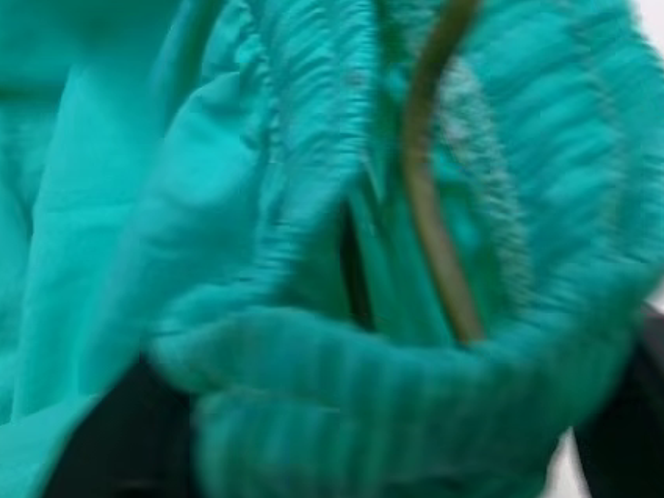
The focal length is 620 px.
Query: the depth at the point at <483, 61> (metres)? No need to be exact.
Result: Roughly 0.09 metres.
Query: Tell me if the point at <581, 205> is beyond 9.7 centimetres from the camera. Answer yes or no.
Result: No.
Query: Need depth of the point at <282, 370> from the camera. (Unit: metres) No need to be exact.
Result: Around 0.06 metres.
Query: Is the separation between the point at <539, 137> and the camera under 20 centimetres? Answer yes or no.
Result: Yes.
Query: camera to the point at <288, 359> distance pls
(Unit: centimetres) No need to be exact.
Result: About 6 centimetres from the camera.
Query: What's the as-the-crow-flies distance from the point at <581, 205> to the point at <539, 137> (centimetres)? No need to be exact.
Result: ~1 centimetre
